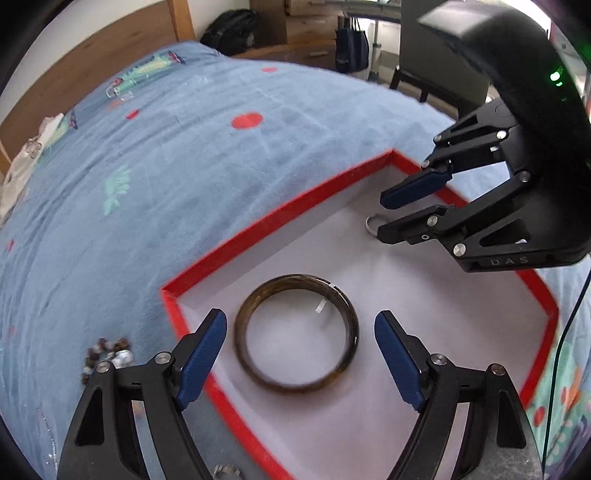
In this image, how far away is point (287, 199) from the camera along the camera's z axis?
183 millimetres

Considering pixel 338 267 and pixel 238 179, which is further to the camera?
pixel 238 179

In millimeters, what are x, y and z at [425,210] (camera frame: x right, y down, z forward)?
(75, -25, 120)

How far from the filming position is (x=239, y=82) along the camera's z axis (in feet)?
1.207

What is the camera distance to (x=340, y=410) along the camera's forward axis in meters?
0.108

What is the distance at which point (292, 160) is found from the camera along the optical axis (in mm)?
209

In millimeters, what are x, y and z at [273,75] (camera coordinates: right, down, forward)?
(-60, -386, 387)

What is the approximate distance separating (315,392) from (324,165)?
7.28 inches

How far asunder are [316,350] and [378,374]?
4.2cm

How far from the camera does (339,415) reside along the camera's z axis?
10.7cm

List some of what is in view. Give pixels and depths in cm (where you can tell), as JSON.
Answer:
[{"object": "ring", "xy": [373, 224]}, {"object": "brown bangle", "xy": [296, 332]}, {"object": "red-rimmed box", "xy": [281, 218], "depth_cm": 14.2}]

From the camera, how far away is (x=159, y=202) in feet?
0.644

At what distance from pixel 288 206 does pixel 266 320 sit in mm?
72

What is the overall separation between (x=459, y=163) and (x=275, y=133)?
198mm

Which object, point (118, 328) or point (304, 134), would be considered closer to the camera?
point (118, 328)

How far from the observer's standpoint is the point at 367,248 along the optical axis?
0.529 ft

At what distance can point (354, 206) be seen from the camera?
0.590 ft

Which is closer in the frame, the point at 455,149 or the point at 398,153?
the point at 455,149
